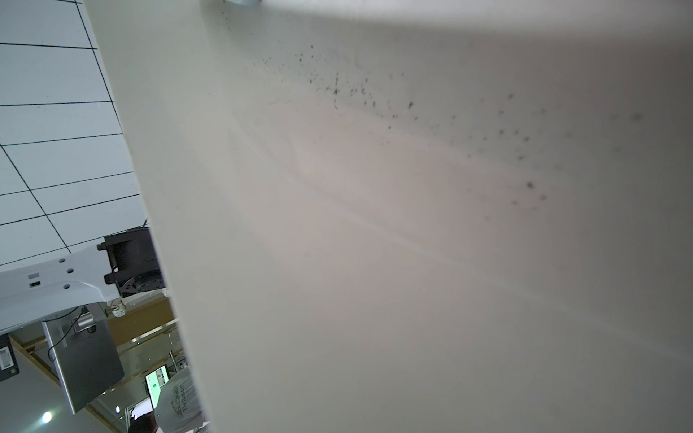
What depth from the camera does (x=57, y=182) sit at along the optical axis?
19.19 inches

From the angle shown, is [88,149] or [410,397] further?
[88,149]

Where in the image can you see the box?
[375, 262]

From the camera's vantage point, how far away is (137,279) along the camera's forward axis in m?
0.327

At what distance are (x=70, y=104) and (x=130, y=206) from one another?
0.736ft

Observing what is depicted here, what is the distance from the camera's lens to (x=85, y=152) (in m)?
0.493

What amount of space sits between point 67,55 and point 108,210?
296mm

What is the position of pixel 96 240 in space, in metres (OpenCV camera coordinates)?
(-0.574, 0.054, 0.576)

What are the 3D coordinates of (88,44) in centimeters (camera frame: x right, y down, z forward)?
(-44.7, -28.9, 43.3)

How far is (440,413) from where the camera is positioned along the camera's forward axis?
0.035 meters

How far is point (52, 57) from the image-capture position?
412 millimetres

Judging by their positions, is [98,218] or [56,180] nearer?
[56,180]

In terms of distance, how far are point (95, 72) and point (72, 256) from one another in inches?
14.64

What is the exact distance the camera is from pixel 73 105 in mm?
452

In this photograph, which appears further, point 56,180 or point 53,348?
point 53,348

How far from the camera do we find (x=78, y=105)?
0.456 m

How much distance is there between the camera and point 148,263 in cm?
33.0

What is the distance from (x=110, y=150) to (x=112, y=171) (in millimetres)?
47
